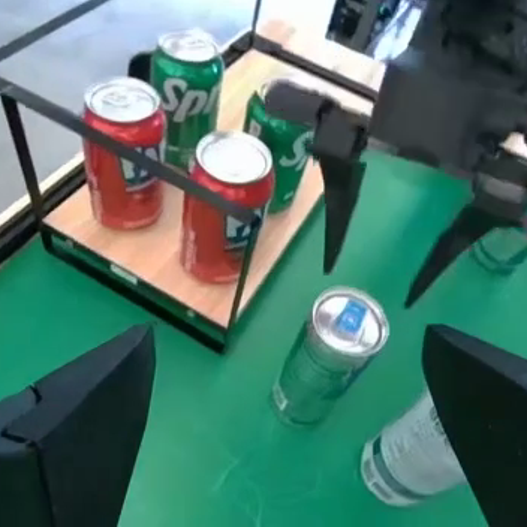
To pick up the silver lid at pixel (232, 151), how wide is it across? Reply in plain English.
I'd say 2.1 inches.

Which is at less depth: the silver lid at pixel (232, 151) or the green Sprite can at pixel (186, 60)? Reply in plain English.
Looks like the silver lid.

